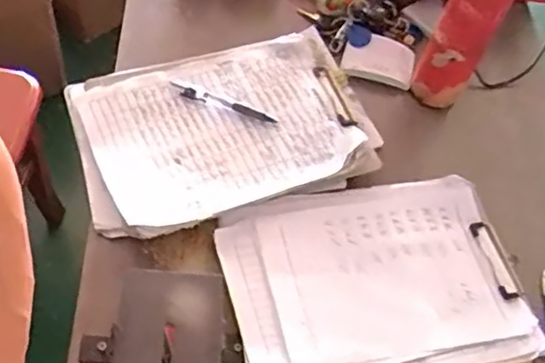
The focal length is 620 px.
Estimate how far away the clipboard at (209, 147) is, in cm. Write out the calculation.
Endpoints: (81, 167), (359, 105)
Physical size ≈ 34.6 cm
Size in the image = √((359 − 81)² + (167 − 105)²) = 285 px
Depth = focal length × physical size ÷ size in the image = 620 × 34.6 ÷ 285 = 75.3 cm
